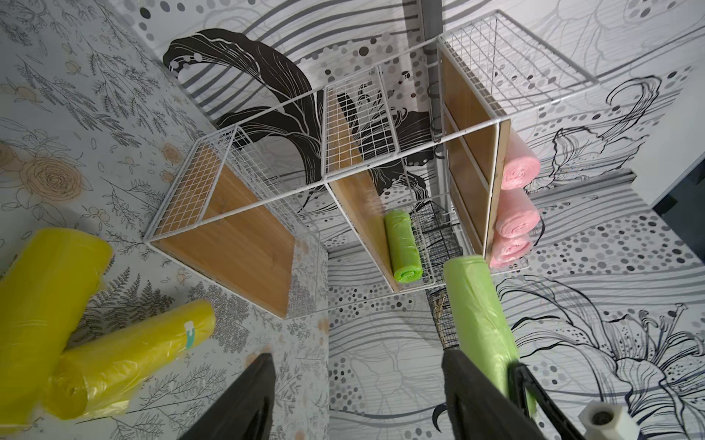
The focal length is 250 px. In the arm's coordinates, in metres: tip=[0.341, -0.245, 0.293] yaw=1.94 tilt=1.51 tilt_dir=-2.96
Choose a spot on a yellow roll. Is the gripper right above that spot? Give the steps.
Yellow roll: at (101, 370)
Spot straight below the gripper: left of the picture
Offset right in the picture ~ 0.046 m
Offset up in the picture ~ 0.045 m
Picture right, in the arm's axes = (cos(yaw), sin(yaw)) = (cos(1.94), sin(1.94)) = (-0.361, 0.933)
Picture up, in the arm's axes = (-sin(yaw), cos(yaw)) = (-0.933, -0.361)
Move = offset right * picture right + offset up * picture up = 0.046 * (-0.361, 0.933) + 0.045 * (-0.933, -0.361) = (-0.059, 0.027) m
Target = tip + move = (0.341, -0.245) + (-0.059, 0.027) = (0.282, -0.218) m
Distance to move = sqrt((-0.059)**2 + 0.027**2) = 0.065 m
Lined up (within 0.02 m)? 0.065 >= 0.02, so no
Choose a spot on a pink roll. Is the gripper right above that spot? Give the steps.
Pink roll: at (517, 213)
Spot straight below the gripper: left of the picture
Offset right in the picture ~ 0.138 m
Offset up in the picture ~ 0.203 m
Picture right, in the arm's axes = (cos(yaw), sin(yaw)) = (cos(1.94), sin(1.94)) = (-0.361, 0.933)
Picture up, in the arm's axes = (-sin(yaw), cos(yaw)) = (-0.933, -0.361)
Move = offset right * picture right + offset up * picture up = 0.138 * (-0.361, 0.933) + 0.203 * (-0.933, -0.361) = (-0.239, 0.055) m
Target = tip + move = (0.341, -0.245) + (-0.239, 0.055) = (0.102, -0.190) m
Distance to move = sqrt((-0.239)**2 + 0.055**2) = 0.245 m
Lined up (within 0.02 m)? 0.245 >= 0.02, so no
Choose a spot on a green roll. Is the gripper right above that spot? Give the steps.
Green roll: at (407, 268)
Spot straight below the gripper: left of the picture
Offset right in the picture ~ 0.237 m
Offset up in the picture ~ 0.243 m
Picture right, in the arm's axes = (cos(yaw), sin(yaw)) = (cos(1.94), sin(1.94)) = (-0.361, 0.933)
Picture up, in the arm's axes = (-sin(yaw), cos(yaw)) = (-0.933, -0.361)
Move = offset right * picture right + offset up * picture up = 0.237 * (-0.361, 0.933) + 0.243 * (-0.933, -0.361) = (-0.312, 0.133) m
Target = tip + move = (0.341, -0.245) + (-0.312, 0.133) = (0.029, -0.112) m
Distance to move = sqrt((-0.312)**2 + 0.133**2) = 0.339 m
Lined up (within 0.02 m)? 0.339 >= 0.02, so no
